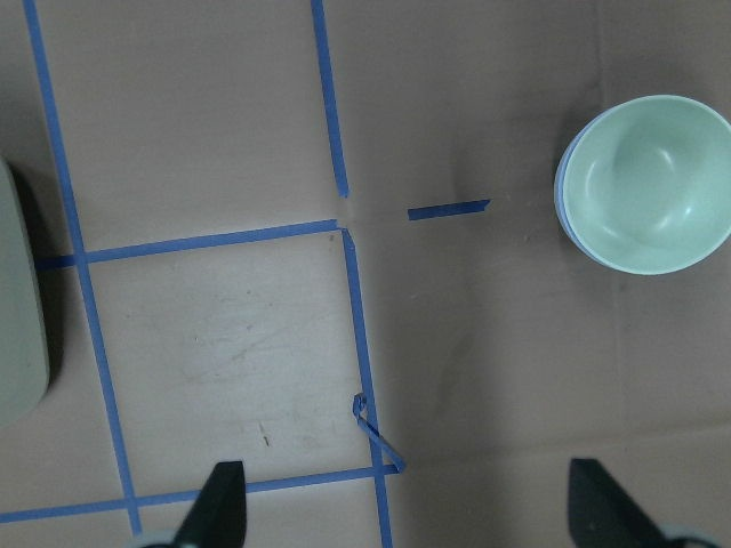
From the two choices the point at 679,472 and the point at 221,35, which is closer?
the point at 221,35

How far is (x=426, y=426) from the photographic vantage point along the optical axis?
0.502m

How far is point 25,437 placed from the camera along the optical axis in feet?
1.628

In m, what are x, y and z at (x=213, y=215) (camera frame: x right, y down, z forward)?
(-0.140, -0.052, 0.470)

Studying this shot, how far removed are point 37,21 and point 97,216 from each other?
170mm

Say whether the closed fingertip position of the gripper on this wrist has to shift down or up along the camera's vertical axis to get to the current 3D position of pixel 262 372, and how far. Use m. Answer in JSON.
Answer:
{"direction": "down", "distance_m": 0.034}

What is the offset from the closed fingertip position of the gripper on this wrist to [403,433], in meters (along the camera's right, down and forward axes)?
(0.020, 0.094, 0.342)

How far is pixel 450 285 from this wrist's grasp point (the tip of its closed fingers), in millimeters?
332

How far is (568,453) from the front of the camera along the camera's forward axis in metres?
0.509

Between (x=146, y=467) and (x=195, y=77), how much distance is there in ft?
1.191

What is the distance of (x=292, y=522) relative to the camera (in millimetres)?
514

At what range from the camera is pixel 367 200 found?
0.471 meters

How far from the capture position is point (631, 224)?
0.464 meters

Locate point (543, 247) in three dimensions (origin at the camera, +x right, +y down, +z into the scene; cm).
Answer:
(15.7, -2.4, 48.1)

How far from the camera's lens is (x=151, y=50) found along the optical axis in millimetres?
449

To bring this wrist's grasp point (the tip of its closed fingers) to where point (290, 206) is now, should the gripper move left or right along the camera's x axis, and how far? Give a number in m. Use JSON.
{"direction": "left", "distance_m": 0.083}

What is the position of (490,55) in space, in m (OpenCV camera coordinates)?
(0.104, -0.188, 0.455)

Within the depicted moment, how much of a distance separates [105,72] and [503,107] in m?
0.344

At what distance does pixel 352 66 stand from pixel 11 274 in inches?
13.08

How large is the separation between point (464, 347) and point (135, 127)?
353 mm

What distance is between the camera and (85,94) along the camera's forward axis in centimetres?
45.3

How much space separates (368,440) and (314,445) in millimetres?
51

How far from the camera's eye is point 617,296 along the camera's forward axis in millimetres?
488
